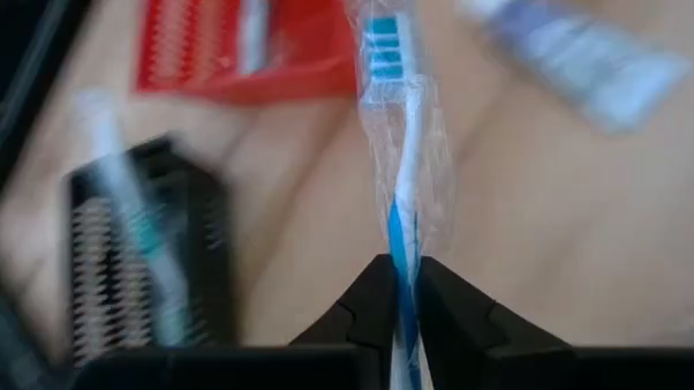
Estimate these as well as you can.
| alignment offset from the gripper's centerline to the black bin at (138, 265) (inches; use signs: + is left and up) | (+6.4, -2.4) |
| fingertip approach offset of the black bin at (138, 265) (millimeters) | 116 |
